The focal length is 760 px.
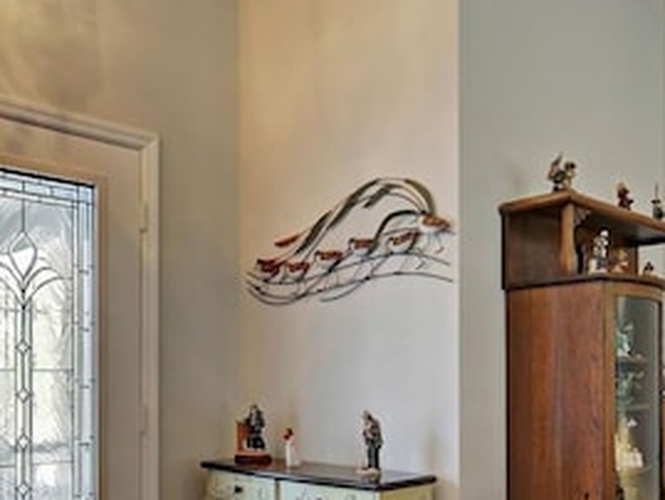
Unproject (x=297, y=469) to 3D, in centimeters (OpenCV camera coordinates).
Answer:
(-14, 83, 279)

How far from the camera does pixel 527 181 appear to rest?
303 cm

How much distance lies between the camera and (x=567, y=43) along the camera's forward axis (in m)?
3.37

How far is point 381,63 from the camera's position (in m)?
3.02

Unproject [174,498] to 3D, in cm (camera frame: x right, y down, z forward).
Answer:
(-66, 104, 300)

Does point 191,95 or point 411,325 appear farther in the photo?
point 191,95

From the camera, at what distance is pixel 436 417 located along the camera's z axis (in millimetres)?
2653

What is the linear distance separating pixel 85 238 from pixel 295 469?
1.20 metres

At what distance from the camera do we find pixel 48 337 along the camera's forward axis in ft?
8.85

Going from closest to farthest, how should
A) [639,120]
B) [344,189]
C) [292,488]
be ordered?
[292,488], [344,189], [639,120]

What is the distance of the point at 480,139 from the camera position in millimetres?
2826

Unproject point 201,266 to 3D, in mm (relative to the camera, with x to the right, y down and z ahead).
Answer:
(-580, 75, 3269)

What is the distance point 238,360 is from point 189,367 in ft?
0.91

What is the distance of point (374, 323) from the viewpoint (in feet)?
9.54

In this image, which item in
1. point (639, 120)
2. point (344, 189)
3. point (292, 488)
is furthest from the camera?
point (639, 120)

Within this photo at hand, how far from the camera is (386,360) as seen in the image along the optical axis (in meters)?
2.84

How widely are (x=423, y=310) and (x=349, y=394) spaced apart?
1.57 feet

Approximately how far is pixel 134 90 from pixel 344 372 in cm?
143

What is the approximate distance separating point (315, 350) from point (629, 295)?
1159 millimetres

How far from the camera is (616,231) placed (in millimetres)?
3334

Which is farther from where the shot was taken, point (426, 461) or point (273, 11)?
point (273, 11)

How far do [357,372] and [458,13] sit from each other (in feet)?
4.35
